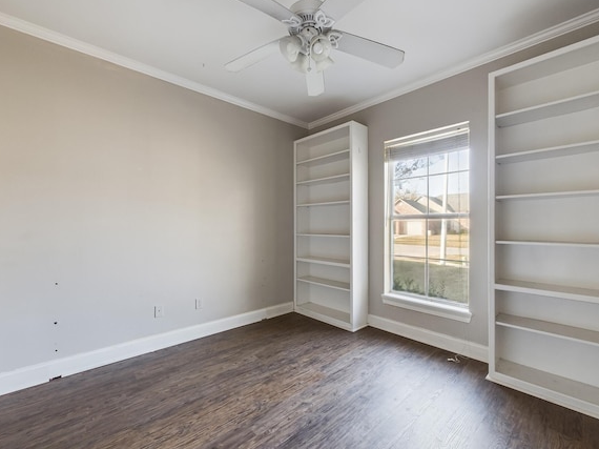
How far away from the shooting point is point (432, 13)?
203cm

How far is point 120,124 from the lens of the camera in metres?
2.77

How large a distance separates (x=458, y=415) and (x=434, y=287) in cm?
134

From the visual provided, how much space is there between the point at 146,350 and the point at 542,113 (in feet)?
13.4

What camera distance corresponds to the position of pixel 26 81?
7.74 feet

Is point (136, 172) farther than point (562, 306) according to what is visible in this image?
Yes

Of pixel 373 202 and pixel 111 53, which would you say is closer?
pixel 111 53

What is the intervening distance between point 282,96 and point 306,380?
3.08 metres

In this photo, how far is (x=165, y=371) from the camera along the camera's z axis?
2494 millimetres

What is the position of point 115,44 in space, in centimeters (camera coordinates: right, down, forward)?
(-160, -156, 255)

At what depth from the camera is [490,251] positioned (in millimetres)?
2212

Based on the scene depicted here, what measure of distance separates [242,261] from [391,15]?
2.91 metres

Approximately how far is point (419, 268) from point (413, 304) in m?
0.40

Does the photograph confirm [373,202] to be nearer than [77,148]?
No

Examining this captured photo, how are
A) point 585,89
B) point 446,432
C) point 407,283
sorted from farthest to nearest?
point 407,283 → point 585,89 → point 446,432

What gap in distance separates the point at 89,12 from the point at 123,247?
6.19 feet

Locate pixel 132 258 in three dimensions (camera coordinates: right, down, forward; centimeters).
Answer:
(-162, 33, 281)

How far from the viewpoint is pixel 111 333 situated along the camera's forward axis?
106 inches

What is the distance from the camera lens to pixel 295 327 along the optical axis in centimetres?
347

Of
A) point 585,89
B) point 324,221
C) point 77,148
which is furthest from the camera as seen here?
point 324,221

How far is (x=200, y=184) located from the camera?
328 cm

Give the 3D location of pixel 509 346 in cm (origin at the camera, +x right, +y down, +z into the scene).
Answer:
(182, 105, 231)

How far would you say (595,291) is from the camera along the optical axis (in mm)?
1886
